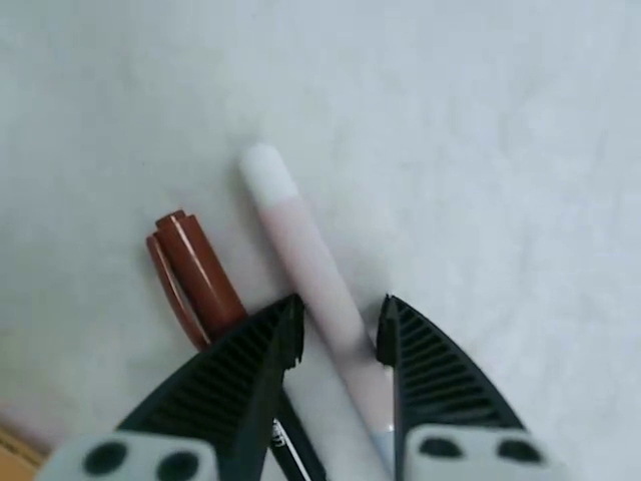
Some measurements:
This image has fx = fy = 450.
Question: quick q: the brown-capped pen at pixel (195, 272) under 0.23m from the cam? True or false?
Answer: true

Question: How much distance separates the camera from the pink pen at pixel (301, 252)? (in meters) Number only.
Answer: 0.129

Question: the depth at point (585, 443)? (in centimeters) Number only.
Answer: 14.6

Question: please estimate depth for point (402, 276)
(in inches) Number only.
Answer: 5.4

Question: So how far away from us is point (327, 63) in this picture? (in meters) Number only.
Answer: 0.128

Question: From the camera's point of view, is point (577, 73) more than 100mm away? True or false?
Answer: true

